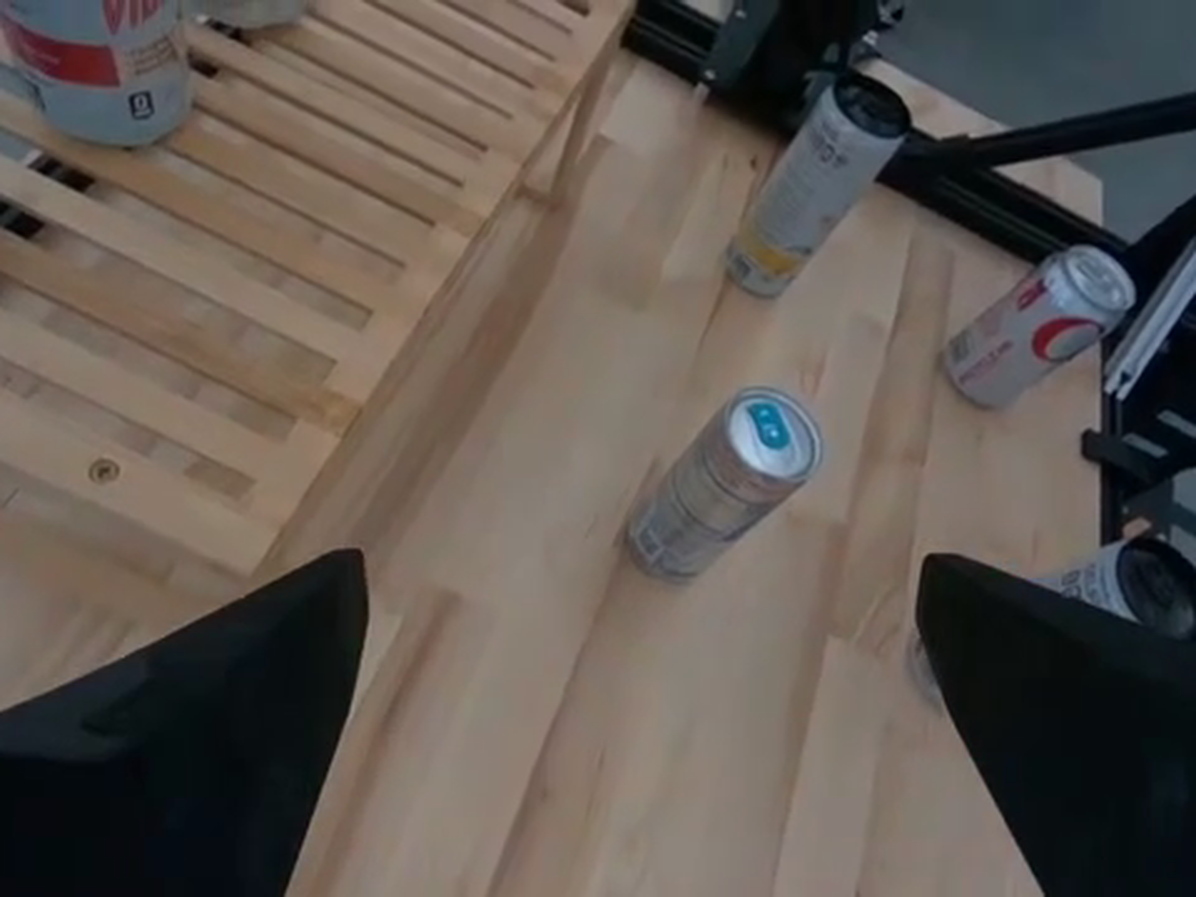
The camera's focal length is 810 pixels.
The Diet Coke can @ (x=1072, y=297) is approximately 5.9 cm in width.
For the Red Bull can @ (x=98, y=48) versus the Diet Coke can @ (x=1072, y=297), the deeper object is the Diet Coke can.
